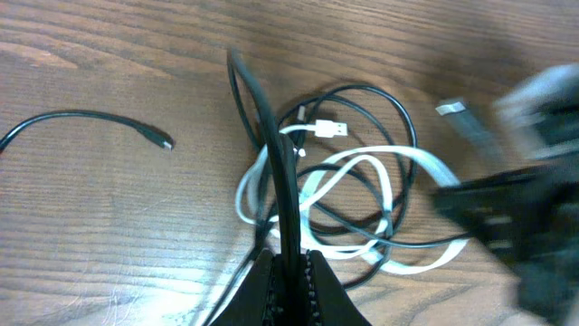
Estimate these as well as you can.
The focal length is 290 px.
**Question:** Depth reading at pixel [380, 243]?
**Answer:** 26.8 cm

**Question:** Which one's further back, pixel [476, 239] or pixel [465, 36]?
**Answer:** Pixel [465, 36]

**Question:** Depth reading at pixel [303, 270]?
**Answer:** 8.7 cm

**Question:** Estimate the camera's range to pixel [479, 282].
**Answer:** 28.4 cm

